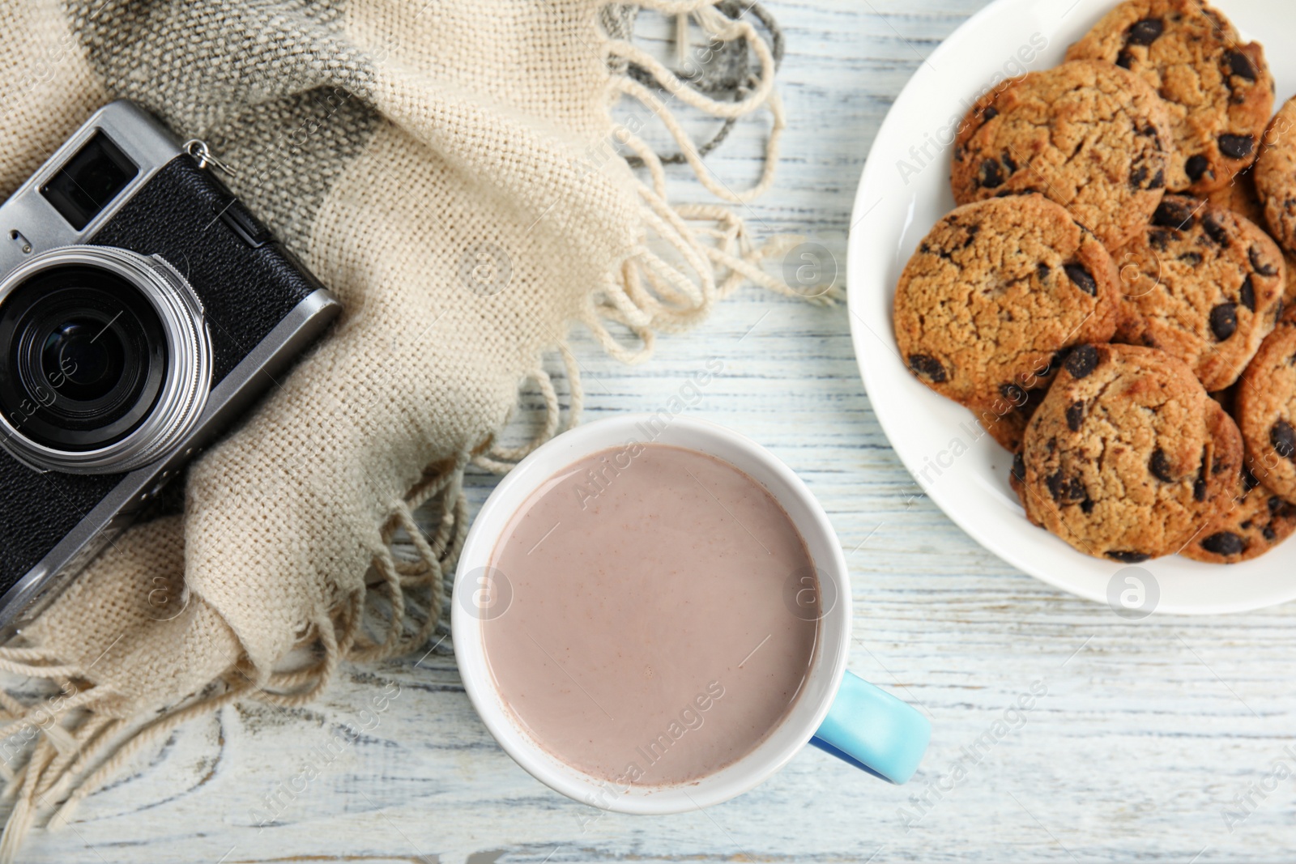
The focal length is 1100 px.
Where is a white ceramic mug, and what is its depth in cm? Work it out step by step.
Pixel: (826, 682)
Endpoints: (476, 522), (923, 751)
Size in the image = √((923 − 476)² + (751 − 522)²) = 502 px
Actual size ≈ 11.2 cm
Distance from the camera = focal length × actual size ÷ size in the image = 1100 × 11.2 ÷ 502 = 24.5 cm
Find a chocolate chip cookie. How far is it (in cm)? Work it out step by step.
Pixel: (1002, 300)
Endpoints: (909, 365), (1093, 236)
Size in the image = √((1093 − 909)² + (365 − 236)²) = 225 px
Actual size ≈ 5.9 cm
Distance from the camera = focal length × actual size ÷ size in the image = 1100 × 5.9 ÷ 225 = 28.8 cm
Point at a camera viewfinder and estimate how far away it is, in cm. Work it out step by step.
Pixel: (90, 180)
Endpoints: (58, 211), (120, 149)
Size in the image = √((120 − 58)² + (211 − 149)²) = 88 px
Actual size ≈ 2.0 cm
Distance from the camera = focal length × actual size ÷ size in the image = 1100 × 2.0 ÷ 88 = 25.0 cm
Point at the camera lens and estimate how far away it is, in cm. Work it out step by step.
Pixel: (83, 359)
Endpoints: (53, 330), (113, 386)
Size in the image = √((113 − 53)² + (386 − 330)²) = 82 px
Actual size ≈ 1.9 cm
Distance from the camera = focal length × actual size ÷ size in the image = 1100 × 1.9 ÷ 82 = 25.5 cm
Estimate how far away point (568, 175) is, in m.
0.278
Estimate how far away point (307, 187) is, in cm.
28.0
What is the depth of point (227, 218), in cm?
25.8
